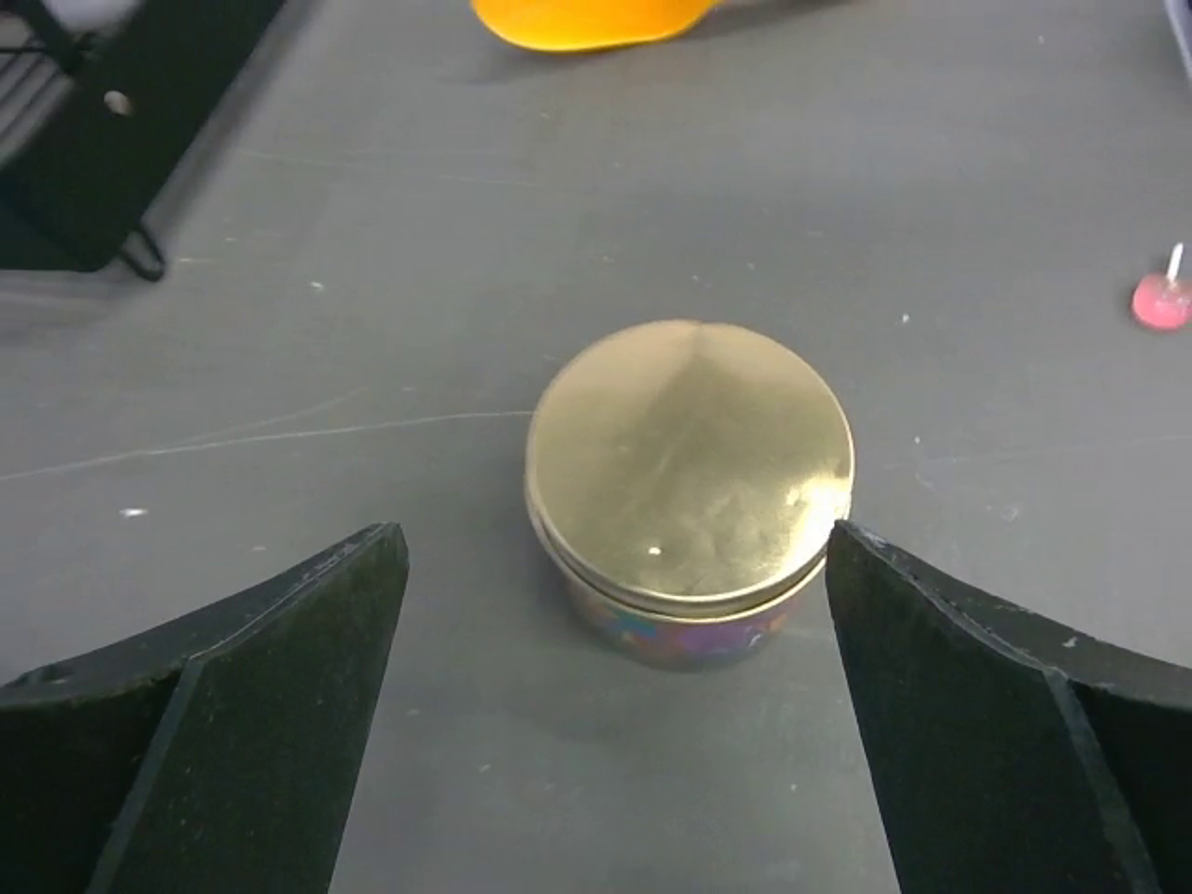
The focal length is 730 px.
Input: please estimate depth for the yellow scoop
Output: Approximately 14.2 in.
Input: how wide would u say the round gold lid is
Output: Looks like 3.2 in.
